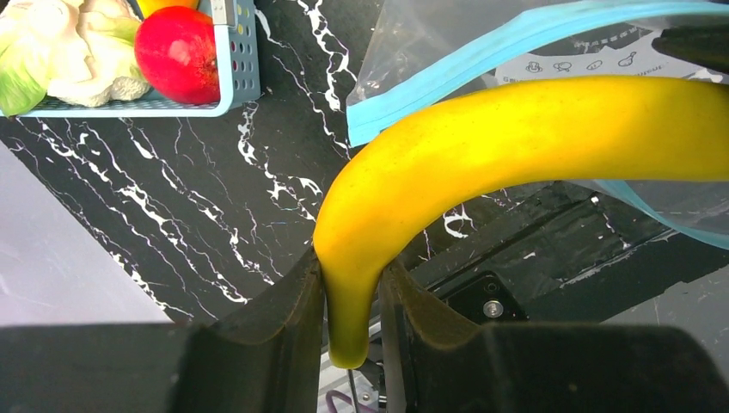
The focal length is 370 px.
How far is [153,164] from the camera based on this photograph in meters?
0.413

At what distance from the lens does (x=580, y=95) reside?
100mm

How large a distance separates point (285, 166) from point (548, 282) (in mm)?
289

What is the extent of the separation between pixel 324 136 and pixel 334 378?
28.2cm

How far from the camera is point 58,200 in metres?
0.460

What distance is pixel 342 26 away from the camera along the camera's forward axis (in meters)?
0.327

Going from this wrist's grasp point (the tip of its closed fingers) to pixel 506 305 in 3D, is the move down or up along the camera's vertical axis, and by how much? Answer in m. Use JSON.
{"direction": "down", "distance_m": 0.081}

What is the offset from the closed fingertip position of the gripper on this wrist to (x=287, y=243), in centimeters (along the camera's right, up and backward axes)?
(-7.5, -2.0, -26.3)

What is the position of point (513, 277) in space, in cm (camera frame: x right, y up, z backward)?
(15.9, -6.8, -37.7)

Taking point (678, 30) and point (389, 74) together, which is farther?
point (389, 74)

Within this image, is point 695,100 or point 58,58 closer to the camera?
point 695,100

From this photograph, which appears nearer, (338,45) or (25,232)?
(338,45)

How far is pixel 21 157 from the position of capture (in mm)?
446

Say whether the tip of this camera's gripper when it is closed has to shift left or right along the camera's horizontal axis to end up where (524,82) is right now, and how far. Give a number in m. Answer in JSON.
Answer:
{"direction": "right", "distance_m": 0.050}

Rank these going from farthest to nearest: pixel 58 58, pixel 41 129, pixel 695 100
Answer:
pixel 41 129 > pixel 58 58 > pixel 695 100

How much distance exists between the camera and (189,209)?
42.3cm

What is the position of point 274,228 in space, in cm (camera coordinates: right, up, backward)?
(-9.1, -2.0, -40.9)

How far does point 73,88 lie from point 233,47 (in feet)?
0.455

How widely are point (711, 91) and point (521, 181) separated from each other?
53 millimetres

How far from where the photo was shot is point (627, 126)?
0.099 metres

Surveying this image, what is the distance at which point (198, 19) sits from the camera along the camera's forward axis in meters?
0.287

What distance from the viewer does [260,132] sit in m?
0.375

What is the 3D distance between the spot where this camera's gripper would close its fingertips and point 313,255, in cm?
2.4

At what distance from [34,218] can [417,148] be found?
0.542m

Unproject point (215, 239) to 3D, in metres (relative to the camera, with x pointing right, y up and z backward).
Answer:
(-0.165, -0.034, -0.430)

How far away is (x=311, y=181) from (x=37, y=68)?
0.242 meters

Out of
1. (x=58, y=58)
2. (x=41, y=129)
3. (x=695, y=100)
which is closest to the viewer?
(x=695, y=100)
